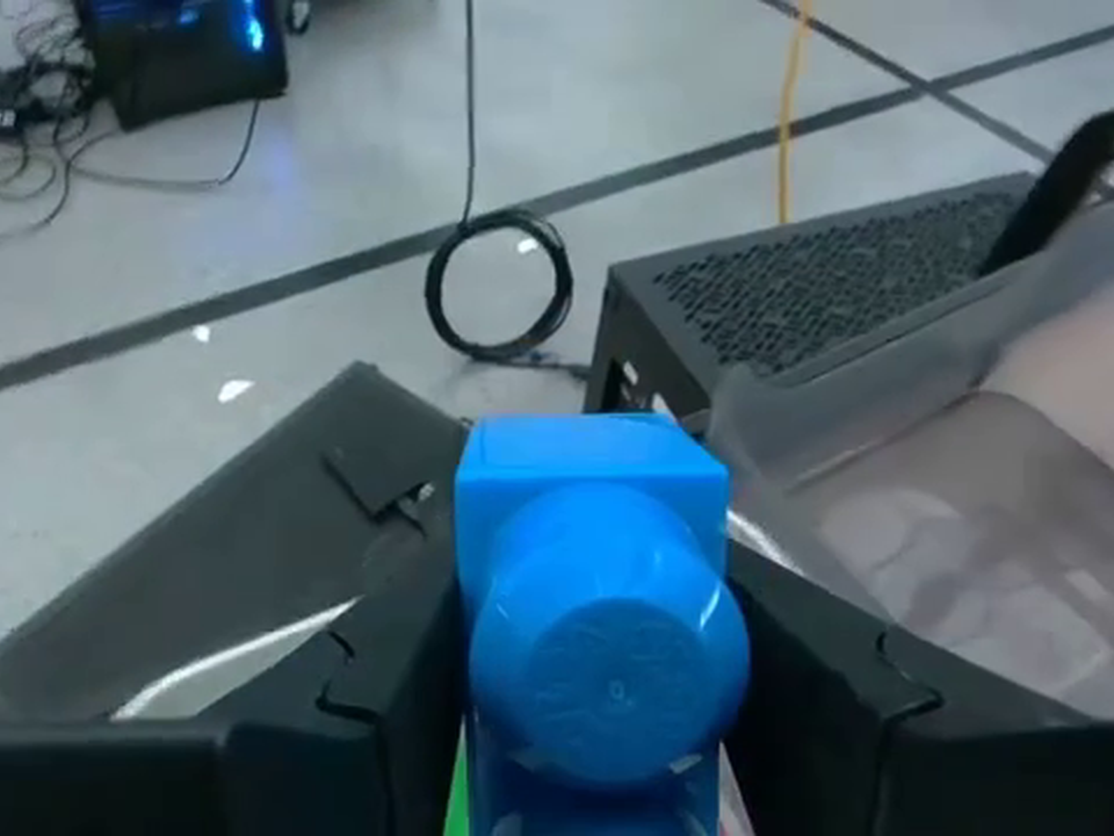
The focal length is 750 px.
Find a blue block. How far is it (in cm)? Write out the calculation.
Position in the image: (606, 660)
Opposite edges: (470, 632), (739, 617)
Apparent span = sqrt((739 - 470)^2 + (632 - 617)^2) = 269 px
Real span ≈ 2.8 cm
Depth = focal length * real span / apparent span = 750 * 2.8 / 269 = 7.8 cm
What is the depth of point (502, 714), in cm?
7.8
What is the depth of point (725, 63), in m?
2.35
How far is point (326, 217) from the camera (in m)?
1.74
